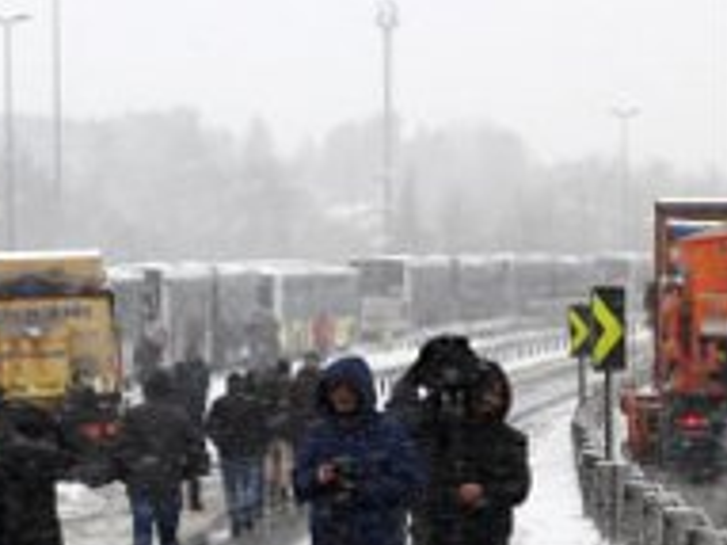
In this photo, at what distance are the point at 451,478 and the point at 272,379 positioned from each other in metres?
22.6

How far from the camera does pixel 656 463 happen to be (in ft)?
184

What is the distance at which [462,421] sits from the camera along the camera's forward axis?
18.0m

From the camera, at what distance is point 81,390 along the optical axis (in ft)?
165

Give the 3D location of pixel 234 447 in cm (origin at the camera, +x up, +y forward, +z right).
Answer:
(-171, 3619, -126)

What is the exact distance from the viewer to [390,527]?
54.4 ft

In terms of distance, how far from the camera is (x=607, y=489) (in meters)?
34.5

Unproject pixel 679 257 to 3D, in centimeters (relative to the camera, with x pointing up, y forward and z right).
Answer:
(22, 5457, 460)

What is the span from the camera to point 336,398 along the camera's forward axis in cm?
1647

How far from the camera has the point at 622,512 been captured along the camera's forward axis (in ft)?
105

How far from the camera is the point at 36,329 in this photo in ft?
167

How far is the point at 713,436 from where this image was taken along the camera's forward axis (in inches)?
2141

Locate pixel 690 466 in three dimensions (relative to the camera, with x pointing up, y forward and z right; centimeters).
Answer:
(-279, 5375, 470)

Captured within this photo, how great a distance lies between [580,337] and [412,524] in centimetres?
1607

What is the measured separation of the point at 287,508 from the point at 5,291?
390 inches
